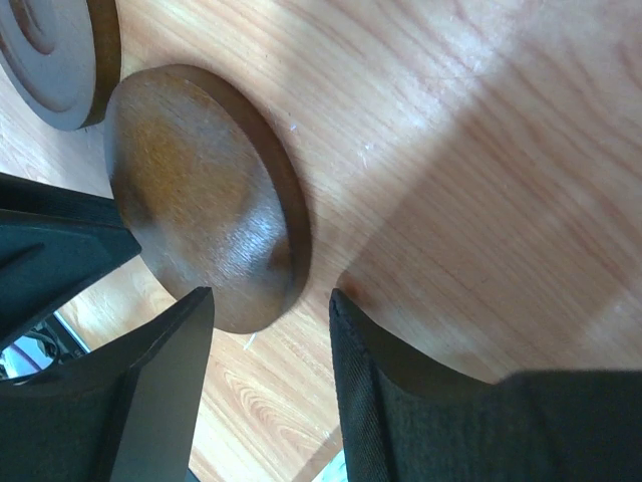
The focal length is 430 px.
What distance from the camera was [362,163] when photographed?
0.401 feet

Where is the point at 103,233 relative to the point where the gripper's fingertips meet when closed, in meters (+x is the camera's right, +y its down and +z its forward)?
(-0.071, -0.022, 0.022)

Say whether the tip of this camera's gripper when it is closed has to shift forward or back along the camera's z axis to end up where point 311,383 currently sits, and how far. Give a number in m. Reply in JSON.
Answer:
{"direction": "forward", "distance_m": 0.036}

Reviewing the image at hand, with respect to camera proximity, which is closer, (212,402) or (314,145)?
(314,145)

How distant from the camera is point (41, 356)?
1.406 feet

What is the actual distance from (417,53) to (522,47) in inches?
0.86

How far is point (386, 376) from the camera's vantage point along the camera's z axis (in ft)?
0.241

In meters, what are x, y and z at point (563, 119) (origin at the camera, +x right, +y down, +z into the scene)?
(0.049, -0.024, 0.091)

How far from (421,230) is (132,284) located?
19.7 centimetres

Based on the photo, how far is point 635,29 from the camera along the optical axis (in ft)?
0.258

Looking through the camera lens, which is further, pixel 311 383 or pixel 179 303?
pixel 311 383

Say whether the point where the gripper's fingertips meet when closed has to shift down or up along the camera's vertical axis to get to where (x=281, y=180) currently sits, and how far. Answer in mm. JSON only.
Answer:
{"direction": "up", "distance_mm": 38}

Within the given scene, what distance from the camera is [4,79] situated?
0.801 ft

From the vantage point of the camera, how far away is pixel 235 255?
0.509 feet

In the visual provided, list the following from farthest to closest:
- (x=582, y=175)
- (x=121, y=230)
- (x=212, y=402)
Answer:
(x=212, y=402)
(x=121, y=230)
(x=582, y=175)

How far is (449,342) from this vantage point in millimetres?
131

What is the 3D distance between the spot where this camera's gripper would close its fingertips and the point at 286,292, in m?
0.007

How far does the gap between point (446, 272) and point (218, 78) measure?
0.094 meters

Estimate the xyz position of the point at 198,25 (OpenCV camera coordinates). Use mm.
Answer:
(-40, -70, 136)

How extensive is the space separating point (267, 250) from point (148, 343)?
0.061 m

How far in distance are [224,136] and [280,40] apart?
3.3cm

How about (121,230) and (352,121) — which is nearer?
(352,121)

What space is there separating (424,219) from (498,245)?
19 mm

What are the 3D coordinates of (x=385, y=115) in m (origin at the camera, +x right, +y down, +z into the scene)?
(0.016, -0.032, 0.112)

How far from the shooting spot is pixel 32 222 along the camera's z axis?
0.509 ft

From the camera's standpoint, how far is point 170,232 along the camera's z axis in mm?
174

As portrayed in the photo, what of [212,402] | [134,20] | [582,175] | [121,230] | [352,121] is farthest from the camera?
[212,402]
